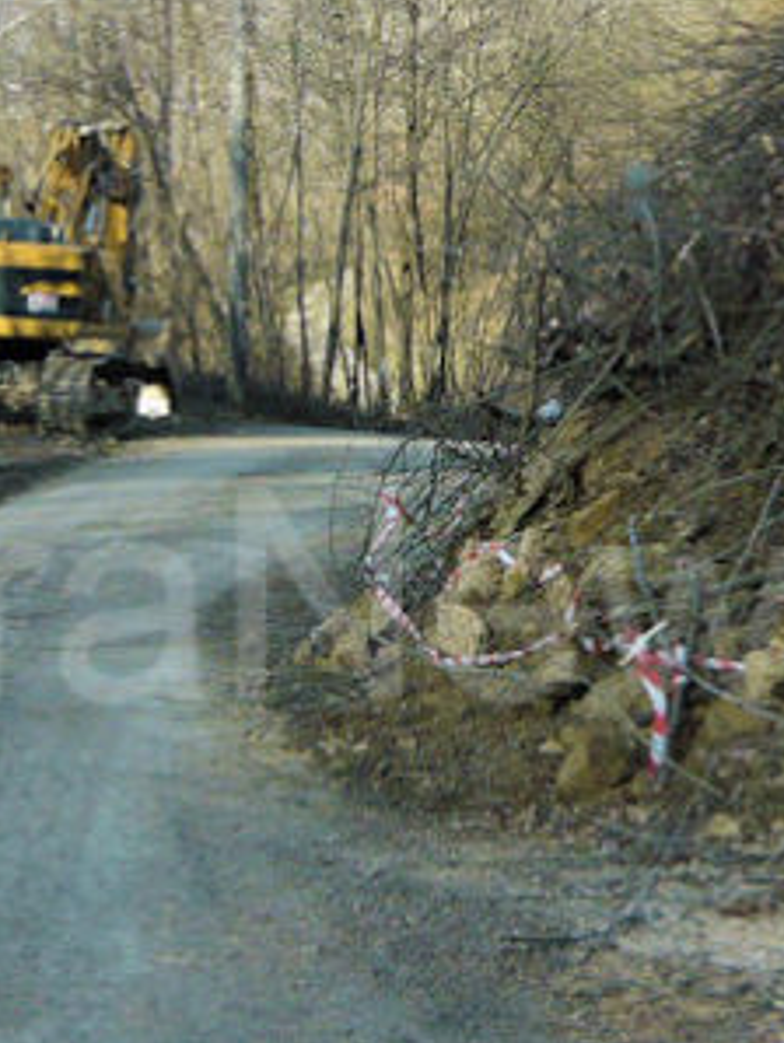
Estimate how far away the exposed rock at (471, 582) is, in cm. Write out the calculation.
Opposite edges: (447, 584), (503, 584)
Physical size ~ 26.0 cm
Size in the image = 503 - 447 = 56 px
Focal length ~ 1770 px
Depth = focal length * physical size / size in the image = 1770 * 26.0 / 56 = 821.8 cm
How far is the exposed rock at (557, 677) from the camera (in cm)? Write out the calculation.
Opposite edges: (560, 649), (560, 707)
Physical size ~ 23.2 cm
Size in the image = 707 - 649 = 58 px
Depth = focal length * physical size / size in the image = 1770 * 23.2 / 58 = 708.0 cm
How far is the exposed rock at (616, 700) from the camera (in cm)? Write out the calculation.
Opposite edges: (572, 707), (650, 706)
Physical size ~ 29.7 cm
Size in the image = sqrt((650 - 572)**2 + (707 - 706)**2) = 78 px
Depth = focal length * physical size / size in the image = 1770 * 29.7 / 78 = 674.0 cm
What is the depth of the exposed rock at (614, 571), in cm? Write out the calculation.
Opposite edges: (612, 545), (612, 603)
Physical size ~ 24.2 cm
Size in the image = 603 - 545 = 58 px
Depth = focal length * physical size / size in the image = 1770 * 24.2 / 58 = 738.5 cm
